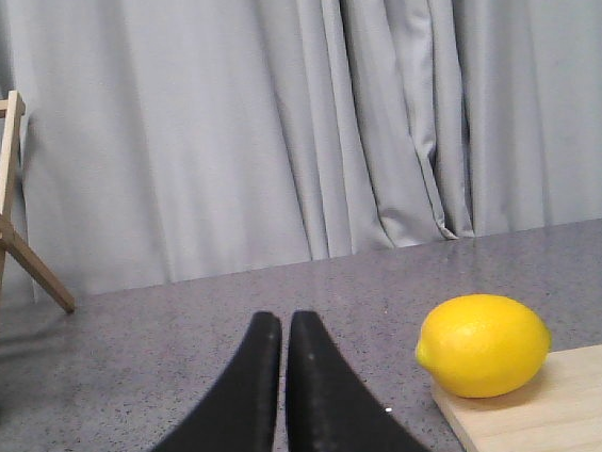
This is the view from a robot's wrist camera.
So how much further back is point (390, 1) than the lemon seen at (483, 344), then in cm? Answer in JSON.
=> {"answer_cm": 33.1}
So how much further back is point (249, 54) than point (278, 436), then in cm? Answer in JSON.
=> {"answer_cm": 27.9}
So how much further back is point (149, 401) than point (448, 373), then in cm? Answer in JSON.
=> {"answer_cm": 10.3}
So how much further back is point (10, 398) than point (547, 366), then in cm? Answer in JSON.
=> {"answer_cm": 8.4}
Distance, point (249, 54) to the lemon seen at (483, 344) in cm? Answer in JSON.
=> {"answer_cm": 47.1}
